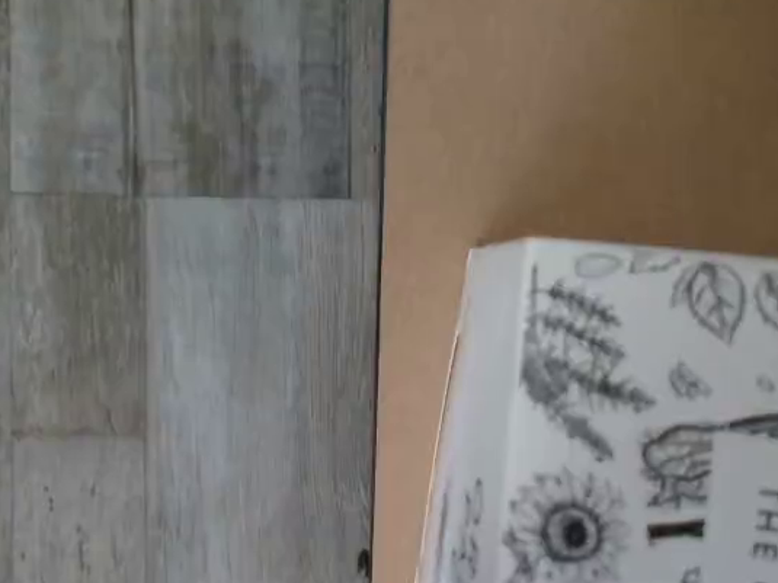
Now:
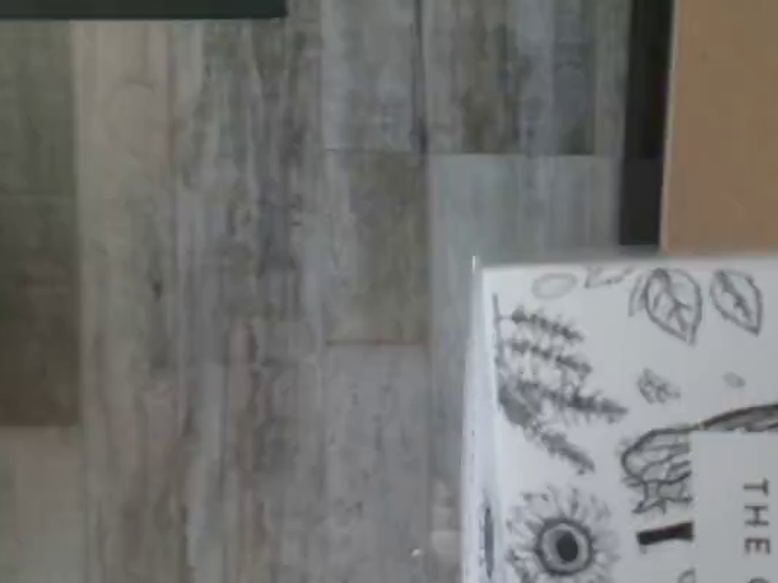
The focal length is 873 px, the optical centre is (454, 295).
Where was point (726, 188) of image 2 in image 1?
[456, 237]
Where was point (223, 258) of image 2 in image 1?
out of view
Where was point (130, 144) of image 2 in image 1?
out of view
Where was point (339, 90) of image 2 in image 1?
[31, 119]
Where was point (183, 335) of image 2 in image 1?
out of view
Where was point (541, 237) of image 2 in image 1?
[289, 300]
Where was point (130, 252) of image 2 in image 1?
out of view
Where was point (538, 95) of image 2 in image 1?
[282, 125]
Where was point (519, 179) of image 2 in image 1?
[260, 228]
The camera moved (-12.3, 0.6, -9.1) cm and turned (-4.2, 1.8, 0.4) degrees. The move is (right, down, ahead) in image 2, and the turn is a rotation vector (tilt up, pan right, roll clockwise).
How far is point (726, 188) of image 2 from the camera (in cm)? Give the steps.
In image 1: (456, 237)
Lens distortion: small
With the camera's turn undone = (456, 237) rotated by (4.2, -1.8, -0.4) degrees = (428, 172)
Parallax in x = 428 - 726 = -298 px
Pixels from centre = 428 - 454 = -26 px
Depth = (focal length * move right - pixels from centre * move ahead) / parallax = (873 * (-12.3) - (-26) * (-9.1)) / (-298) = (-10737.9 - 236.6) / (-298) = -10974.5 / (-298) = 36.8 cm
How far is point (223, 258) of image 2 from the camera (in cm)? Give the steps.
In image 1: out of view, so can't triangulate
Estimated depth ~ 43.7 cm
